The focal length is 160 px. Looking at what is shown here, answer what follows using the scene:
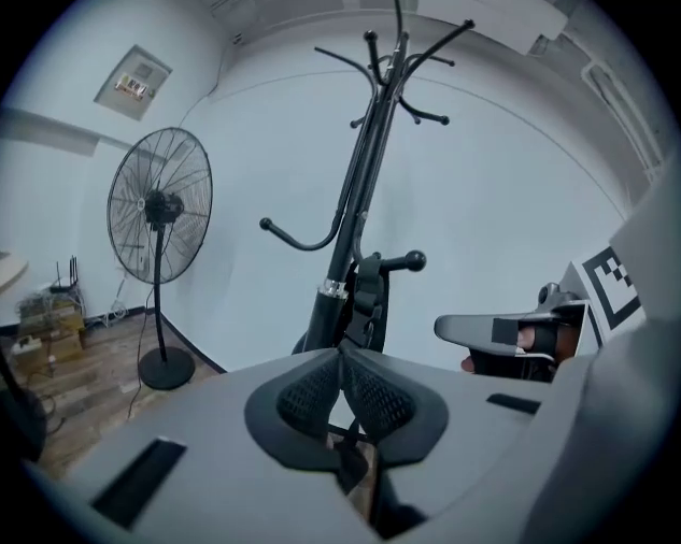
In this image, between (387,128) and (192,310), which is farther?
(192,310)

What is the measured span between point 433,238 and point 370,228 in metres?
0.28

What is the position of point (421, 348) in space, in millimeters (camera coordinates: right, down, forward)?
(368, 353, 658)

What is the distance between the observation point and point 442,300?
25.03 inches

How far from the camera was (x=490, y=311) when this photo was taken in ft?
1.93

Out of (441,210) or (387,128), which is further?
(441,210)

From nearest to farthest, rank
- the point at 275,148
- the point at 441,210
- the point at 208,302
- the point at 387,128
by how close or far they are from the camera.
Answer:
the point at 387,128 → the point at 441,210 → the point at 275,148 → the point at 208,302

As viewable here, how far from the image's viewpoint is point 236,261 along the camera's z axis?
0.84 m

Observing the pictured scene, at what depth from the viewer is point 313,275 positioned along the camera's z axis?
2.443 feet

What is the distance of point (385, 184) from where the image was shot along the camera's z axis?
66.6cm

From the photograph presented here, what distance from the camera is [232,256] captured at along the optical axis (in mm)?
847

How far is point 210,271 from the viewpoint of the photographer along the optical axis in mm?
900

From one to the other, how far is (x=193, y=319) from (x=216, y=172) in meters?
1.12

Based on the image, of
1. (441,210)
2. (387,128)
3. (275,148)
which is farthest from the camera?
(275,148)

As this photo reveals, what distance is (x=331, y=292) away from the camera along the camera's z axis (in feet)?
0.87

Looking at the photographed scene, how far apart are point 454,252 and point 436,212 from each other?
0.19m

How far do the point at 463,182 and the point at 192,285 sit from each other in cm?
179.0

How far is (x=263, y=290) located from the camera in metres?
0.81

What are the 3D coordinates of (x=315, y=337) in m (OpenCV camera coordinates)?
(-0.044, 0.116, 0.277)

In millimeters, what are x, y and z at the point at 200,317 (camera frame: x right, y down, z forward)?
(-1033, 340, 964)

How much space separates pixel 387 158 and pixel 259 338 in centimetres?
115.2

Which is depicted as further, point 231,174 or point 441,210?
point 231,174

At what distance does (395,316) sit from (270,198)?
853 mm
